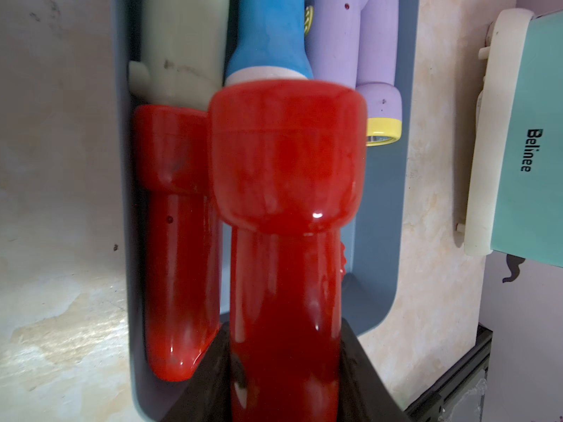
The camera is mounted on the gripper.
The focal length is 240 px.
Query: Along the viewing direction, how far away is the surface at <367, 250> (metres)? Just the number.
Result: 0.215
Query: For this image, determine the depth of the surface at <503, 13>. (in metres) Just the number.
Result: 0.254
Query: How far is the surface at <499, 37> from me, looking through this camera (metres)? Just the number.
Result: 0.255
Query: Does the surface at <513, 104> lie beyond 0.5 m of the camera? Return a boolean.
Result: false
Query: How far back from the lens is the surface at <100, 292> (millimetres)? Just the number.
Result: 121
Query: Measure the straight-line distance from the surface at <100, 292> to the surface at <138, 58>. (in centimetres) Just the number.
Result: 10.7
